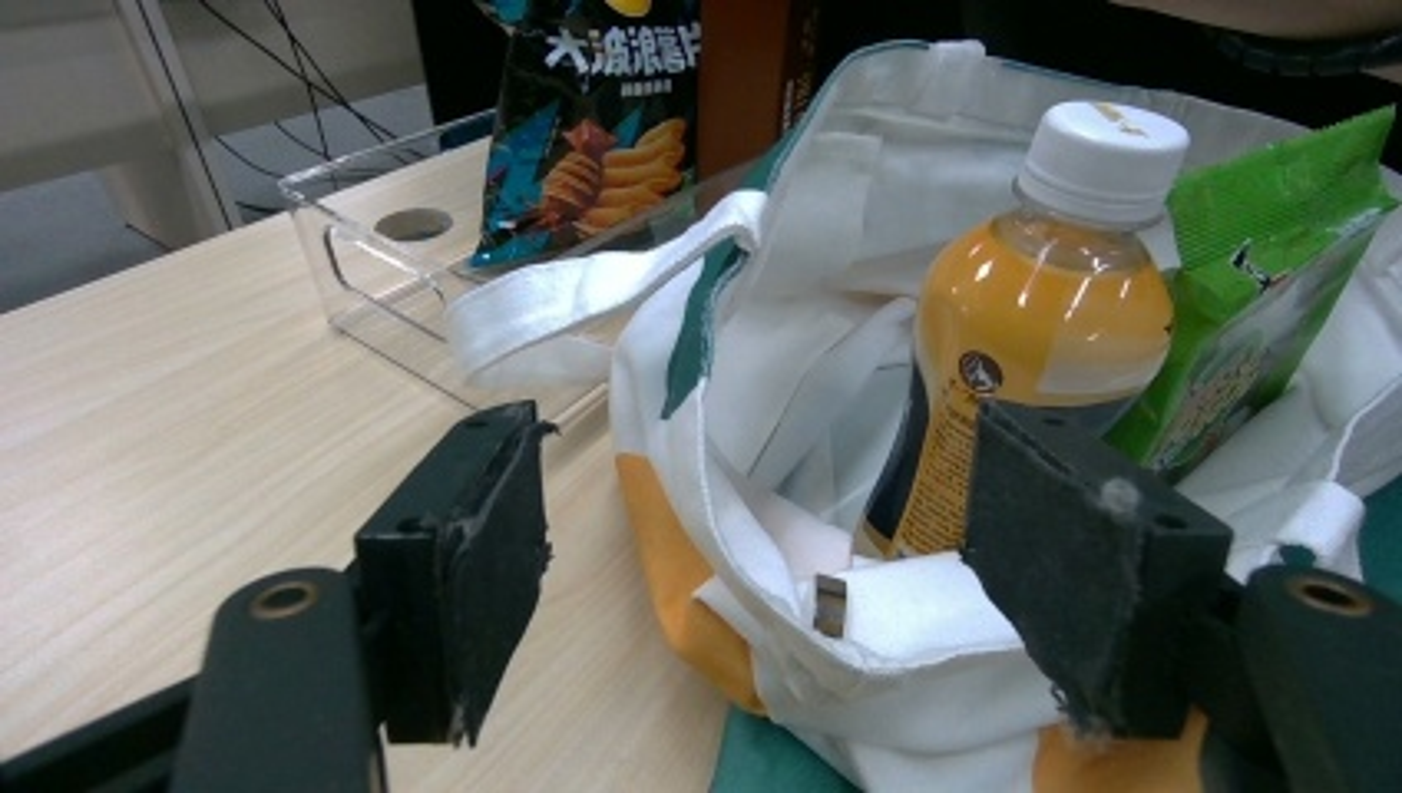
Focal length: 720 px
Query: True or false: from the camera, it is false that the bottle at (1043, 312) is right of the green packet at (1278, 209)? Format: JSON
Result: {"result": "true"}
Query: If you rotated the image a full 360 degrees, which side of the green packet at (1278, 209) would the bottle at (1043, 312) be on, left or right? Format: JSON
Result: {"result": "left"}
